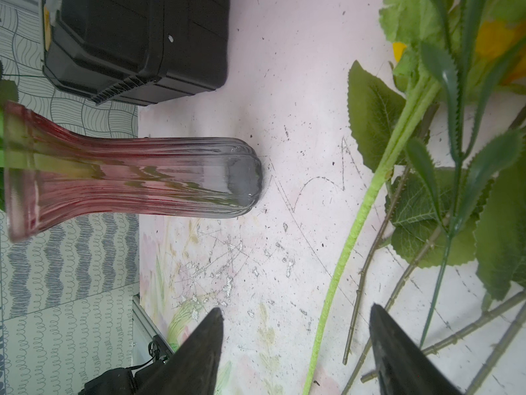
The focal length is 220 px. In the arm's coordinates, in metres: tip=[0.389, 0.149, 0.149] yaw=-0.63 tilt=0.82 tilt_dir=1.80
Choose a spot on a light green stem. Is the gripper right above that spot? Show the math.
Light green stem: pixel (352, 232)
Where the gripper would land: (388, 257)
Offset right in the picture: about -0.007 m
Offset up in the picture: about 0.026 m
Picture right, in the arm's axes = (cos(yaw), sin(yaw)) = (cos(-0.63), sin(-0.63)) = (0.808, -0.589)
Picture up, in the arm's axes = (-sin(yaw), cos(yaw)) = (0.589, 0.808)
Move = offset right * picture right + offset up * picture up = -0.007 * (0.808, -0.589) + 0.026 * (0.589, 0.808) = (0.010, 0.025) m
Target = tip + move = (0.389, 0.149) + (0.010, 0.025) = (0.399, 0.174) m
Distance to move = sqrt(0.010^2 + 0.025^2) = 0.027 m
Lined up (within 0.02 m)? 0.027 >= 0.02, so no
